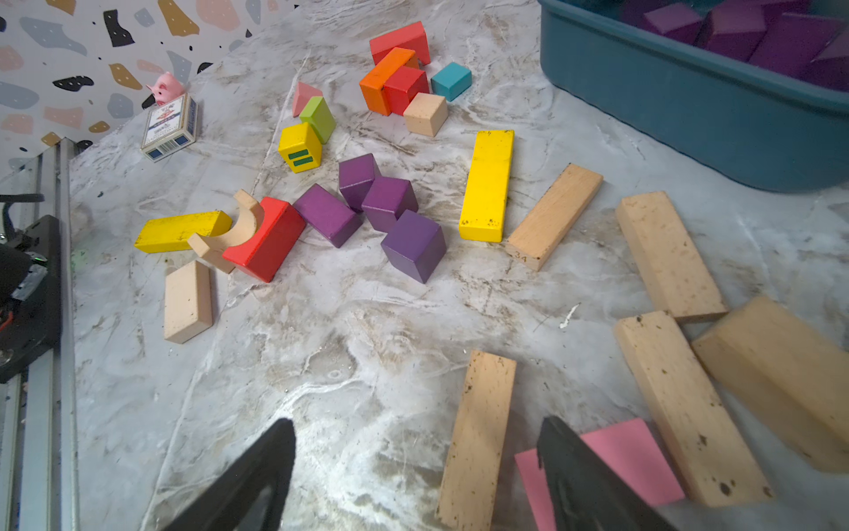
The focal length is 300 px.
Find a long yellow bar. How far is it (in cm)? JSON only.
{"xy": [482, 216], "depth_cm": 20.4}
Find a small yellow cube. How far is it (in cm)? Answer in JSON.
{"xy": [299, 148], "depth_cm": 27.4}
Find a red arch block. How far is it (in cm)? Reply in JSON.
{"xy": [258, 257], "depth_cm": 22.6}
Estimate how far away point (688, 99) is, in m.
0.178
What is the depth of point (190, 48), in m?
0.507
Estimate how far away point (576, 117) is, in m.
0.245
